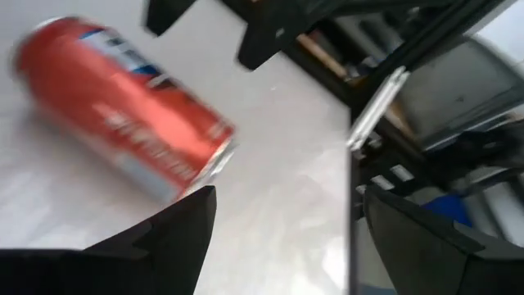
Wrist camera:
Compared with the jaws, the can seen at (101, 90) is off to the left.
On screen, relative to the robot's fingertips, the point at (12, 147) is higher.
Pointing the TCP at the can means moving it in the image up.
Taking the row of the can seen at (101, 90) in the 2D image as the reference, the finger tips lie below it.
